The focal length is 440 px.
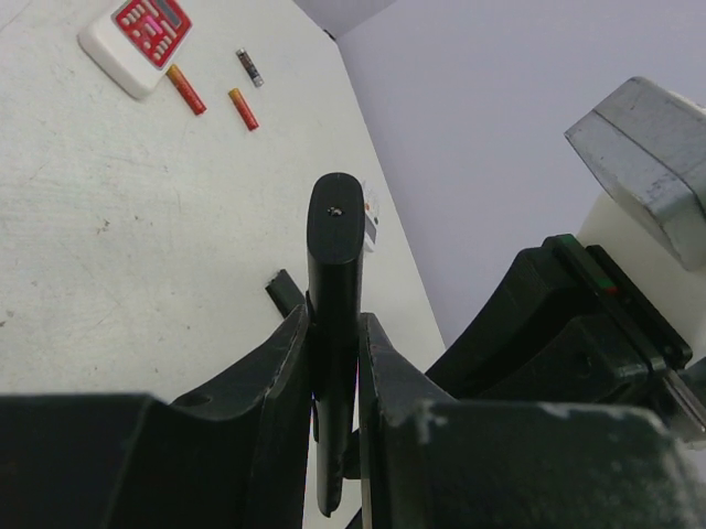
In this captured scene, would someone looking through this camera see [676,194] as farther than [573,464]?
Yes

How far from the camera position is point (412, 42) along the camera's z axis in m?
0.854

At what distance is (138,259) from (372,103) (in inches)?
28.62

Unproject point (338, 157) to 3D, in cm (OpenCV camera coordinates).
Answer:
(-1.9, -17.1, 66.0)

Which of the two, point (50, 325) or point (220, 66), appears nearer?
point (50, 325)

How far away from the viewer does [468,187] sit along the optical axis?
2.675 feet

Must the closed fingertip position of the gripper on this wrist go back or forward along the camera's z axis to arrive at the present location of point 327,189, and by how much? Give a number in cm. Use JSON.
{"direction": "back", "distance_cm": 4.1}

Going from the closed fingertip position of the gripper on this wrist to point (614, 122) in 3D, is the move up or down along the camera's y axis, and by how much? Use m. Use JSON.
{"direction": "up", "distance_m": 0.055}

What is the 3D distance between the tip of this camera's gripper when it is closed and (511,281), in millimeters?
67

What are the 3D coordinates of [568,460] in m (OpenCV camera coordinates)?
(0.016, 0.014, 0.031)

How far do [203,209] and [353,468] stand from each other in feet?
0.786

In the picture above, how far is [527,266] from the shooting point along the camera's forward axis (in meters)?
0.154

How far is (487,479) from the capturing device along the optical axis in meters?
0.030

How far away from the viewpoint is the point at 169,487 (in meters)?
0.040

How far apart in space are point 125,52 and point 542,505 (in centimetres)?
36.6

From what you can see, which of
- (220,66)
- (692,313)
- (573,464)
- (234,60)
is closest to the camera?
(573,464)

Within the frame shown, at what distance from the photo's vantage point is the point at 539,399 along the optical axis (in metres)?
0.143

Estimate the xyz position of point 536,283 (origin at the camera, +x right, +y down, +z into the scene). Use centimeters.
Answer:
(6.4, 0.5, 15.0)

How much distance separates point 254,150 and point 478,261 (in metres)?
0.509

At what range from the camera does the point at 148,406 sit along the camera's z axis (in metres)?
0.036

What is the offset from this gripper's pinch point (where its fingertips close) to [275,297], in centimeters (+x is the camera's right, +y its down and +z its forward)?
(-6.2, 0.7, 23.6)

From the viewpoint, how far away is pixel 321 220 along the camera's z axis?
0.102 meters

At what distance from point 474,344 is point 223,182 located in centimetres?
28.5

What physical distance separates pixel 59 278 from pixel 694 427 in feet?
0.895

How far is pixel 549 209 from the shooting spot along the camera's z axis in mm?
757

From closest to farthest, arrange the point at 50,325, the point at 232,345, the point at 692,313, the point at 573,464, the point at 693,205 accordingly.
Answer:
the point at 573,464 → the point at 693,205 → the point at 692,313 → the point at 50,325 → the point at 232,345
